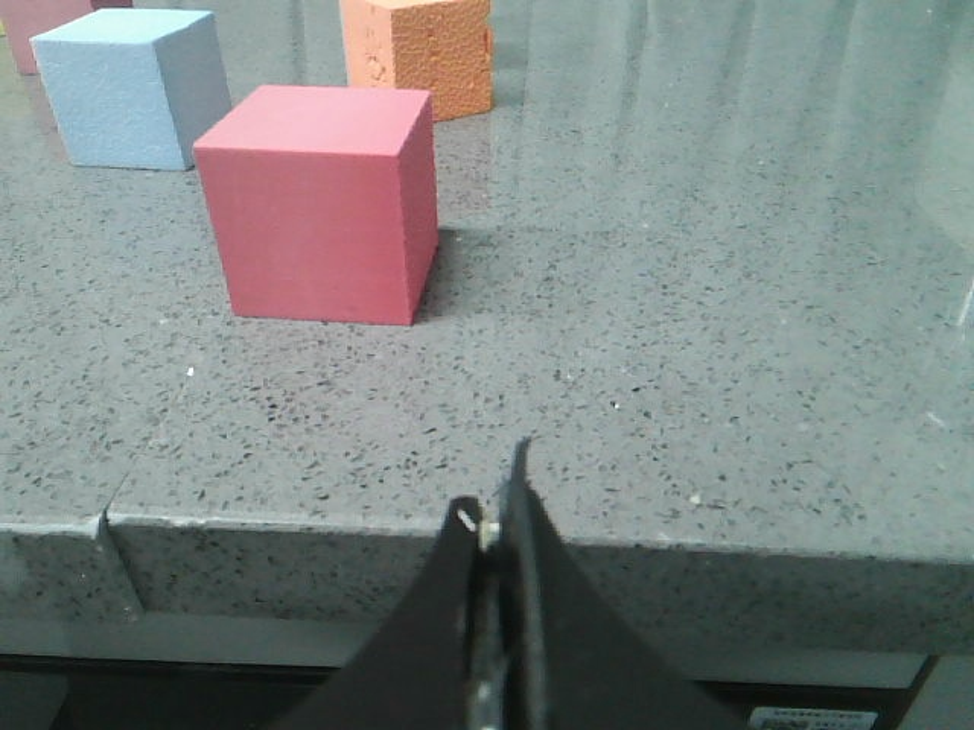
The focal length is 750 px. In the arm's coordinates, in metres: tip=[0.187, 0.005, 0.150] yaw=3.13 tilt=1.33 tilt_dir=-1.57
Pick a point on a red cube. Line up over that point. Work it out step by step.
Red cube: at (320, 203)
Going straight down, the gripper lands at: (512, 719)
Gap right in the picture ~ -0.053 m
Gap up in the picture ~ 0.135 m
Picture right, in the arm's axes = (cos(yaw), sin(yaw)) = (cos(3.13), sin(3.13)) = (-1.000, 0.012)
Picture up, in the arm's axes = (-sin(yaw), cos(yaw)) = (-0.012, -1.000)
Move = gap right * picture right + gap up * picture up = -0.053 * (-1.000, 0.012) + 0.135 * (-0.012, -1.000) = (0.051, -0.136) m
New position = tip + move = (0.187, 0.005) + (0.051, -0.136) = (0.238, -0.131) m
Distance to move = sqrt(0.051**2 + (-0.136)**2) = 0.145 m
Lined up already (within 0.02 m)? 0.145 >= 0.02, so no
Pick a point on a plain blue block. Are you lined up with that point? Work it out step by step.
Plain blue block: at (125, 84)
Going straight down, the gripper lands at: (512, 719)
Gap right in the picture ~ -0.165 m
Gap up in the picture ~ 0.270 m
Picture right, in the arm's axes = (cos(yaw), sin(yaw)) = (cos(3.13), sin(3.13)) = (-1.000, 0.012)
Picture up, in the arm's axes = (-sin(yaw), cos(yaw)) = (-0.012, -1.000)
Move = gap right * picture right + gap up * picture up = -0.165 * (-1.000, 0.012) + 0.270 * (-0.012, -1.000) = (0.162, -0.272) m
New position = tip + move = (0.187, 0.005) + (0.162, -0.272) = (0.349, -0.267) m
Distance to move = sqrt(0.162**2 + (-0.272)**2) = 0.317 m
Lined up (within 0.02 m)? 0.317 >= 0.02, so no
